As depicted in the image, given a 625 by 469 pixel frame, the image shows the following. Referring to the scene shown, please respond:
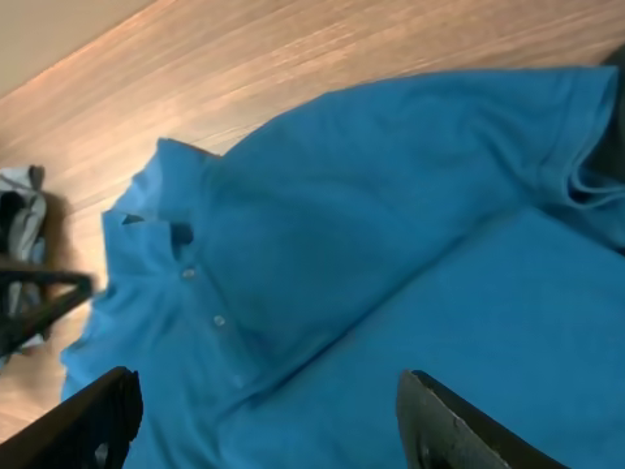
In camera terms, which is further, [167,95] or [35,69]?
[35,69]

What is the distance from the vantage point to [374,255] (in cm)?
35.8

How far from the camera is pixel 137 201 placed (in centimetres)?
48.5

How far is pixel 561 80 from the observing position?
31.3 centimetres

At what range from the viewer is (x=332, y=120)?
0.377 metres

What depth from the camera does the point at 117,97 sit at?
522 millimetres

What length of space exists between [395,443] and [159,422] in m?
0.252

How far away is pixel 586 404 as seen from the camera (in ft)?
0.944

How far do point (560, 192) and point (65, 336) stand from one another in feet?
1.836

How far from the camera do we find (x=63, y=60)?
1.914 feet

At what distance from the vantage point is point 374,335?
0.349m

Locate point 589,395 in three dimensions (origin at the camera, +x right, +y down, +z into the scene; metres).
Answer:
(0.175, 0.103, 0.287)

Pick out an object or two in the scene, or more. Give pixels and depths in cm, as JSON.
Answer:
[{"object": "shirt", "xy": [378, 223], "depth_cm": 35.9}]

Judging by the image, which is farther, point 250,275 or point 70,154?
point 70,154

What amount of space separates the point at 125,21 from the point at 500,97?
47.0cm

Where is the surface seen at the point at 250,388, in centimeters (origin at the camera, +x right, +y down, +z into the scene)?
(-5.8, 14.3, 38.8)

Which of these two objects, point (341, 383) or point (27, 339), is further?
point (341, 383)

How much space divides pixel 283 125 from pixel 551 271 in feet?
0.819
